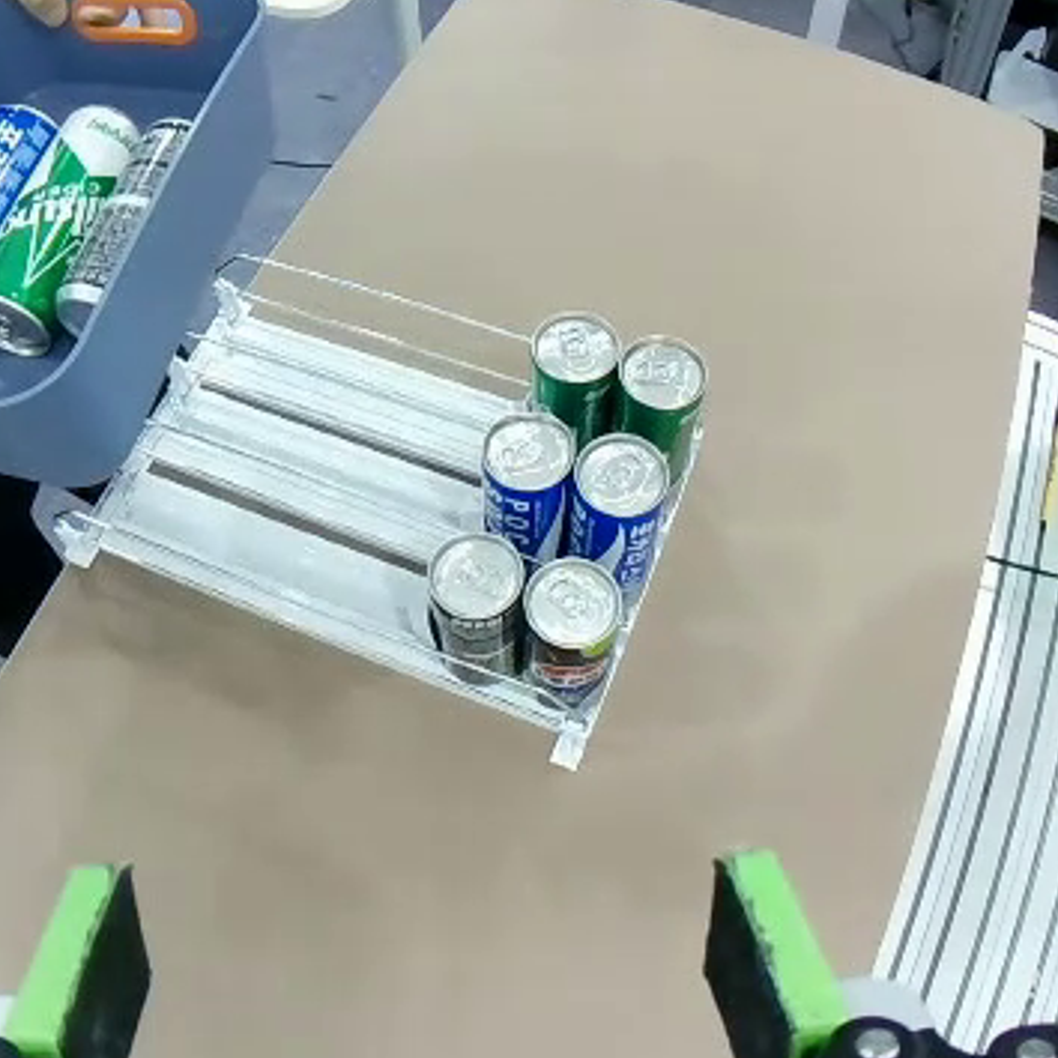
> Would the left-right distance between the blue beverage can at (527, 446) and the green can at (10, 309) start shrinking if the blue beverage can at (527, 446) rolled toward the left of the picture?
yes
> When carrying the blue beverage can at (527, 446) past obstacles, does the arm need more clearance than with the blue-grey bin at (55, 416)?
no
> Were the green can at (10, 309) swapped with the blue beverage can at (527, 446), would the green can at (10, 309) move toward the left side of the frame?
no
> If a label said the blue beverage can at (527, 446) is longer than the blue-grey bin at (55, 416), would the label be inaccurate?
yes
